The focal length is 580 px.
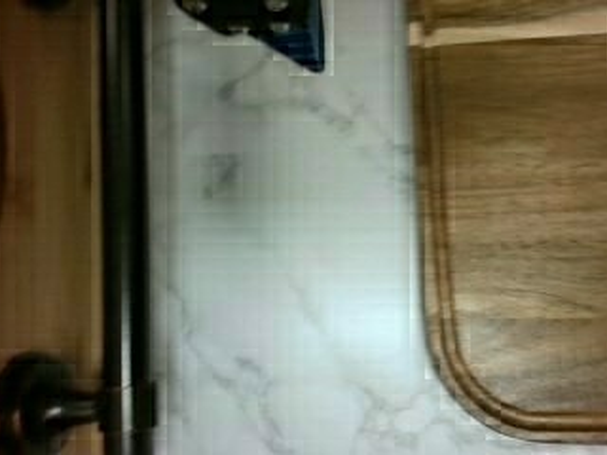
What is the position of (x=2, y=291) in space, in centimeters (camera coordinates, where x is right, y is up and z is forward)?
(-12.8, -2.7, 26.3)

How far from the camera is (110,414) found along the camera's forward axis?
259 millimetres

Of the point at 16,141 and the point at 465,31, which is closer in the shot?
the point at 16,141

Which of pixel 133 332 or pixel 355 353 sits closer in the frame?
pixel 133 332

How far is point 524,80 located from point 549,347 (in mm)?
150

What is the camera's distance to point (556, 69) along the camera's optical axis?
0.323 m

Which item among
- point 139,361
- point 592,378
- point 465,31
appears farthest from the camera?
point 465,31

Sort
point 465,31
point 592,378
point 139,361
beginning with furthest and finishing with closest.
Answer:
1. point 465,31
2. point 592,378
3. point 139,361

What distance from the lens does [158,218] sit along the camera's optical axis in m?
0.366

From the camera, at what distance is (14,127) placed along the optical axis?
0.279 meters

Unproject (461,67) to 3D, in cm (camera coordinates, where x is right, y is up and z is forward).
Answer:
(9.2, 9.3, 33.4)

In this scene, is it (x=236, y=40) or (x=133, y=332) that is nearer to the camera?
(x=133, y=332)

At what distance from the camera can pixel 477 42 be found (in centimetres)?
33.4

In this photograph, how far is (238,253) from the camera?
1.163 ft

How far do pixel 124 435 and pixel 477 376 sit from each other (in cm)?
17.7

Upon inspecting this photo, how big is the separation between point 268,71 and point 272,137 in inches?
1.67

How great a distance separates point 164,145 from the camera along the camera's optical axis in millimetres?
371

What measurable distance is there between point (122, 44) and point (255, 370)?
0.188 metres

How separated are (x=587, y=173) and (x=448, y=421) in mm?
157

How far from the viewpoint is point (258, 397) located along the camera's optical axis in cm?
34.1

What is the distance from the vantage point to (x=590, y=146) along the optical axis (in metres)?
0.314

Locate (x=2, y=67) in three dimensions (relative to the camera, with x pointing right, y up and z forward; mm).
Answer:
(-134, 72, 274)

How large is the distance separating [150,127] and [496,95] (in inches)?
8.30
